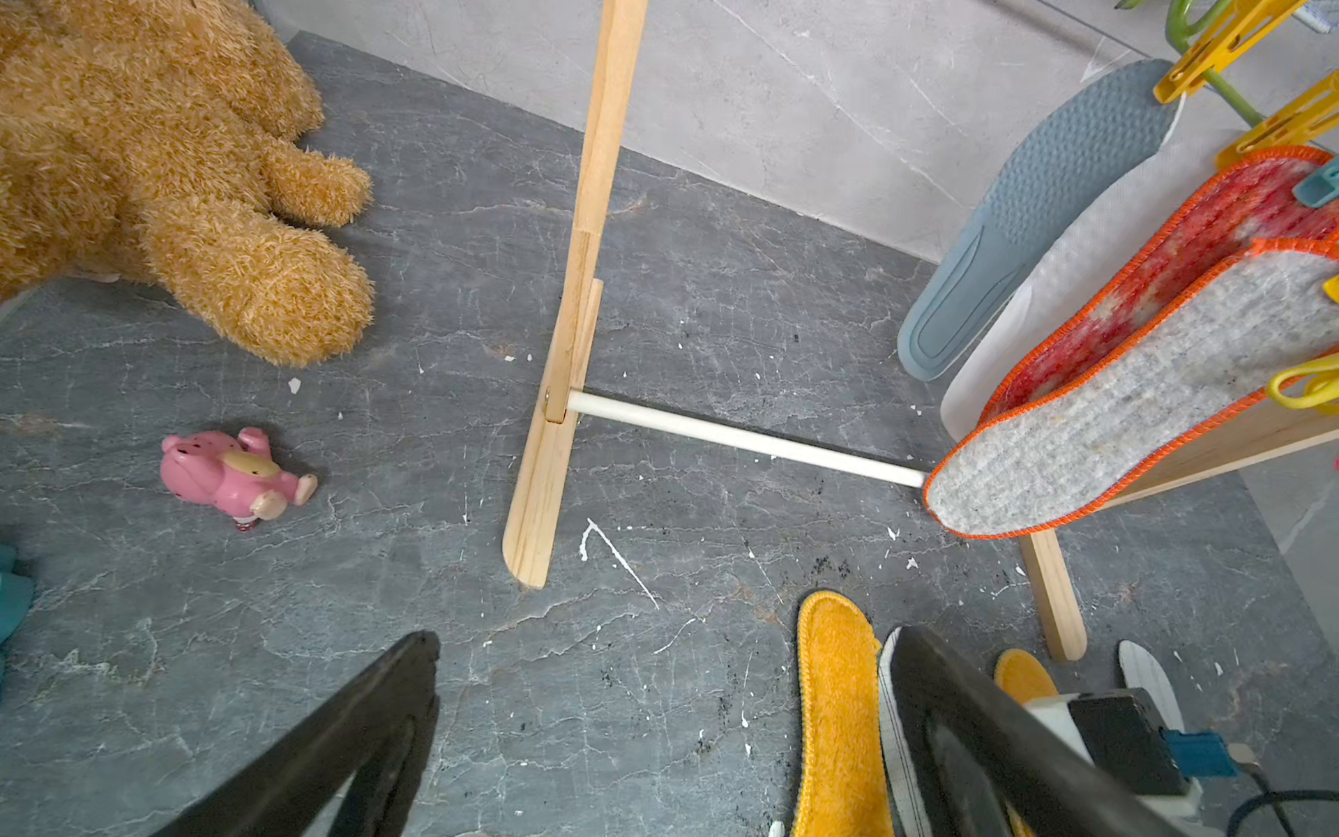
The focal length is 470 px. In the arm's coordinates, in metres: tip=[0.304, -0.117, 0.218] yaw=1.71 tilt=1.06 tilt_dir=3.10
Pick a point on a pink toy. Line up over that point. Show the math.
Pink toy: pixel (232, 485)
Spot straight below the gripper: (561, 696)
Gap right in the image: about -0.176 m
Gap up in the image: about 0.084 m
Image right, in the arm's axes = (cos(yaw), sin(yaw)) = (cos(1.71), sin(1.71)) = (-0.139, 0.990)
Image up, in the arm's axes = (-sin(yaw), cos(yaw)) = (-0.990, -0.139)
Move = gap right * image right + gap up * image up = -0.176 * (-0.139, 0.990) + 0.084 * (-0.990, -0.139) = (-0.059, -0.186) m
New position = tip + move = (0.304, -0.117) + (-0.059, -0.186) = (0.245, -0.303) m
Length of the move = sqrt((-0.059)^2 + (-0.186)^2) = 0.195 m
Lined up before the move (within 0.02 m)? 0.195 >= 0.02, so no
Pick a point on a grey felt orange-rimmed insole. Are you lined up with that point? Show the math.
Grey felt orange-rimmed insole: pixel (1130, 405)
Spot straight below the gripper: (561, 696)
Gap right in the image: about 0.278 m
Gap up in the image: about 0.125 m
Image right, in the arm's axes = (cos(yaw), sin(yaw)) = (cos(1.71), sin(1.71)) = (-0.139, 0.990)
Image up, in the arm's axes = (-sin(yaw), cos(yaw)) = (-0.990, -0.139)
Move = gap right * image right + gap up * image up = 0.278 * (-0.139, 0.990) + 0.125 * (-0.990, -0.139) = (-0.162, 0.258) m
New position = tip + move = (0.304, -0.117) + (-0.162, 0.258) = (0.142, 0.141) m
Length of the move = sqrt((-0.162)^2 + 0.258^2) = 0.305 m
Lined up (within 0.02 m)? 0.305 >= 0.02, so no
